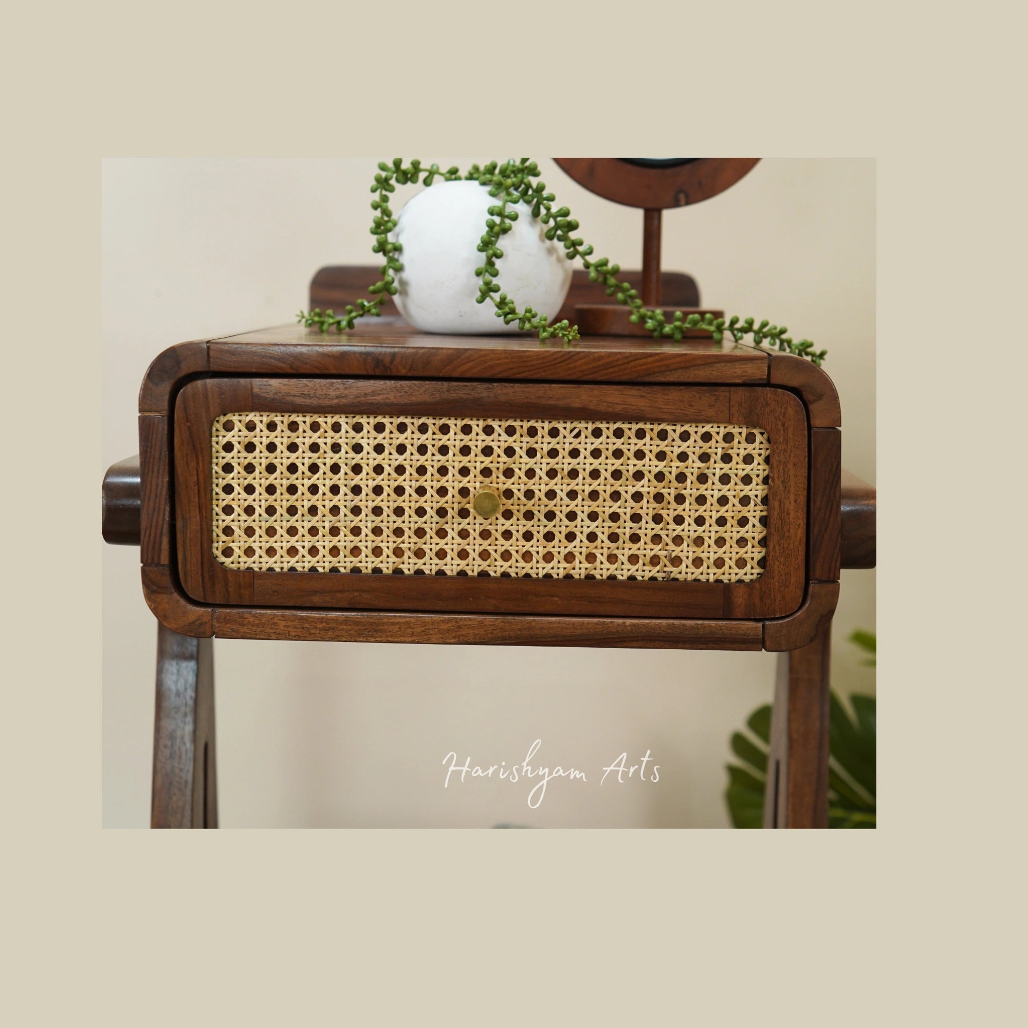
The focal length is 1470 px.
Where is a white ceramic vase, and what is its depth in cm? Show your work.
Location: (456, 259)
Edges: (390, 236), (569, 286)
Apparent size = sqrt((569 - 390)^2 + (286 - 236)^2) = 186 px
Actual size: about 12.7 cm
Distance = focal length * actual size / apparent size = 1470 * 12.7 / 186 = 100.4 cm
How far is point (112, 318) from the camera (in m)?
1.391
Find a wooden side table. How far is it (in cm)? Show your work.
Location: (485, 516)
Edges: (103, 510), (874, 522)
Apparent size = sqrt((874 - 103)^2 + (522 - 510)^2) = 771 px
Actual size: about 48.2 cm
Distance = focal length * actual size / apparent size = 1470 * 48.2 / 771 = 91.9 cm
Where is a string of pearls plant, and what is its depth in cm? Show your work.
Location: (560, 227)
Edges: (375, 219), (823, 350)
Apparent size = sqrt((823 - 375)^2 + (350 - 219)^2) = 467 px
Actual size: about 32.4 cm
Distance = focal length * actual size / apparent size = 1470 * 32.4 / 467 = 102.0 cm
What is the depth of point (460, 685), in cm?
144.9
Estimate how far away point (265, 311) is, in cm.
139.0
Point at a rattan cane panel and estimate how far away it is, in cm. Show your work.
Location: (532, 481)
Edges: (216, 489), (763, 506)
Apparent size = sqrt((763 - 216)^2 + (506 - 489)^2) = 547 px
Actual size: about 34.2 cm
Distance = focal length * actual size / apparent size = 1470 * 34.2 / 547 = 91.9 cm
